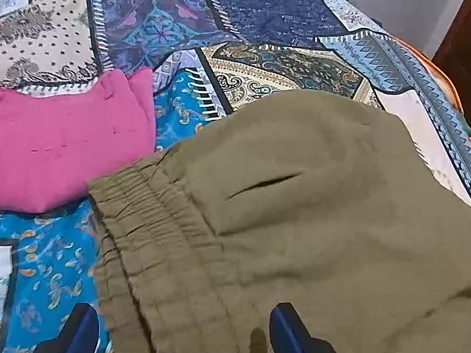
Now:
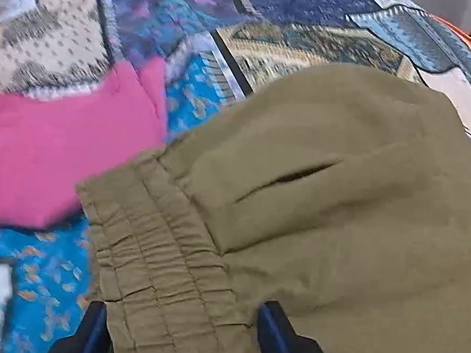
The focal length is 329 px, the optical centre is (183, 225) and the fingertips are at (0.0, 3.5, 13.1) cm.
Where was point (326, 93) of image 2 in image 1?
[294, 113]
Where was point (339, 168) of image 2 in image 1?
[306, 176]
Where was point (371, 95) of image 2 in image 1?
[330, 116]
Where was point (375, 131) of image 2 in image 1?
[334, 147]
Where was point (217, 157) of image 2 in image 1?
[205, 160]
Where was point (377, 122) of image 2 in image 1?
[336, 140]
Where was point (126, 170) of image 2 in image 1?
[131, 172]
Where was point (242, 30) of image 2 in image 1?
[223, 50]
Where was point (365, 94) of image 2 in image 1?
[326, 116]
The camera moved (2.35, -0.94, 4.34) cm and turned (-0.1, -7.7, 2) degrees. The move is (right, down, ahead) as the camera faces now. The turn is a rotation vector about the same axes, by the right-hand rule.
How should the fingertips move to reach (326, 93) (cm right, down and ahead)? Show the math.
Match in image 1: (294, 113)
Lens distortion: too large to triangulate
Depth: about 17.4 cm
Right of the camera: about 8.6 cm
Down from the camera: about -8.0 cm
From the fingertips = (right, down, depth) - fingertips = (8.6, -8.0, 17.4) - (0.0, 3.5, 13.1) = (8.6, -11.5, 4.3) cm
Would the fingertips close on that exact spot? no
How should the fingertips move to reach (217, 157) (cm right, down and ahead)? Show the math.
Match in image 1: (205, 160)
Lens distortion: small
With the camera's turn undone = (205, 160) rotated by (0.1, 7.7, -2) degrees = (248, 157)
Disparity in x = 248 - 217 = 31 px
Pixels from centre = 248 - 183 = 65 px
Depth = (focal length * move right - pixels from centre * move ahead) / disparity = (329 * 2.35 - 65 * 4.34) / 31 = (773.15 - 282.1) / 31 = 491.05 / 31 = 15.8 cm
Right of the camera = (x - centre x) * depth / focal length = (217 - 183) * 15.8 / 329 = 1.6 cm
Down from the camera = (y - centre y) * depth / focal length = (157 - 225) * 15.8 / 329 = -3.3 cm
From the fingertips = (right, down, depth) - fingertips = (1.6, -3.3, 15.8) - (0.0, 3.5, 13.1) = (1.6, -6.8, 2.7) cm
Would the fingertips close on that exact spot? no
